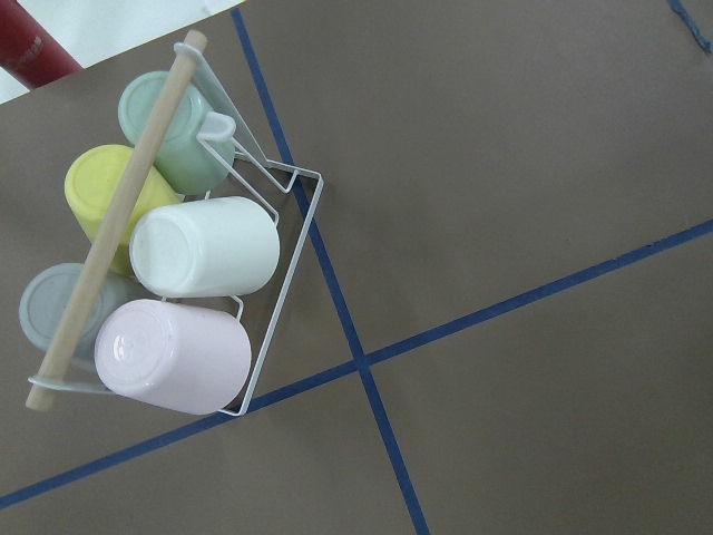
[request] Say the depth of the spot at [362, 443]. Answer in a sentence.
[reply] Measured from the camera, the spot at [362, 443] is 17.3 in away.
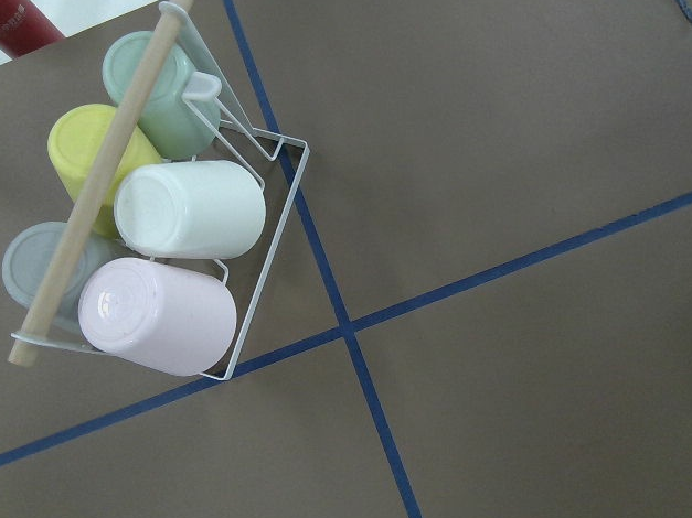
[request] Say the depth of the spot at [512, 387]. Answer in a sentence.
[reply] Measured from the camera, the spot at [512, 387] is 16.6 in away.
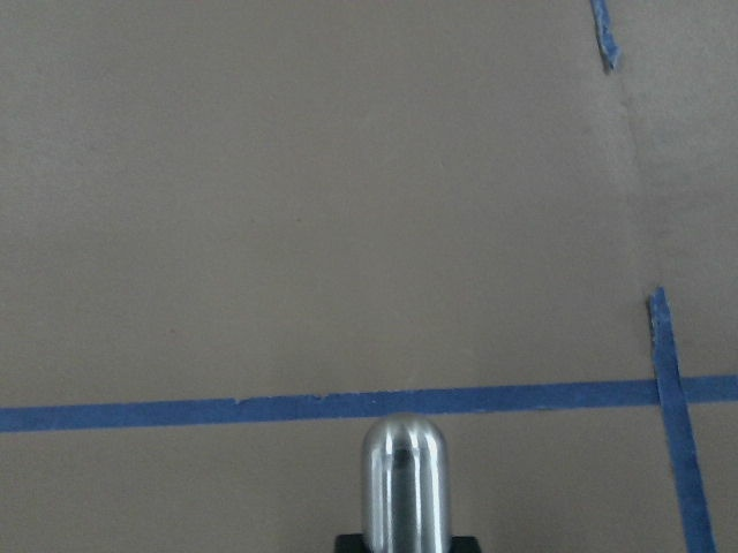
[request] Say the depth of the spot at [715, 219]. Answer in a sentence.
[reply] Measured from the camera, the spot at [715, 219] is 8.8 in away.
